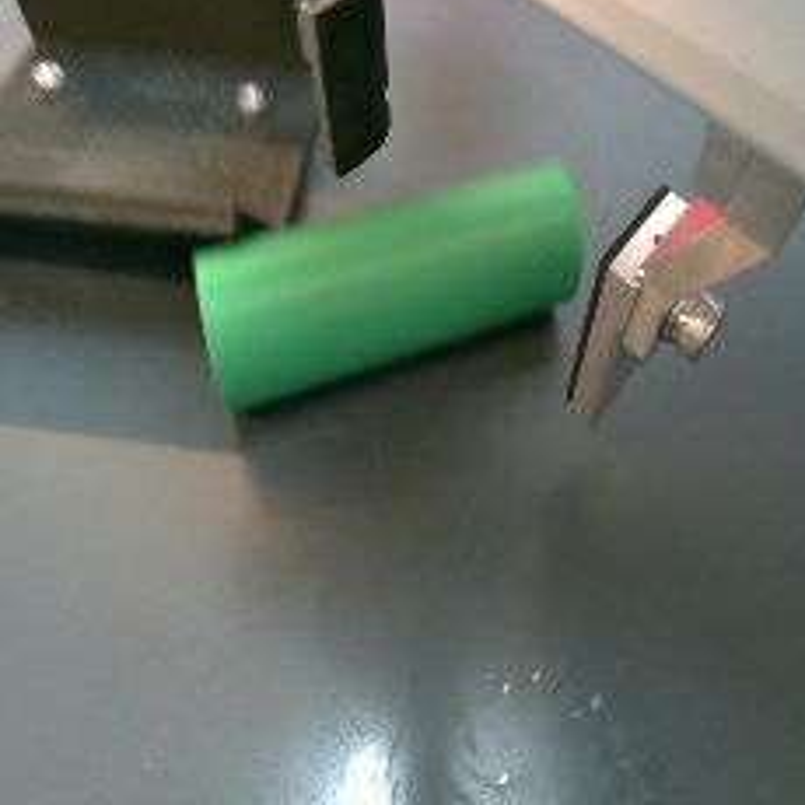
The green cylinder — how long is it, in millimeters? Answer in JSON.
Answer: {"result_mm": 98}
Quick one: depth of the green cylinder, in millimeters? Answer in JSON.
Answer: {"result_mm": 132}
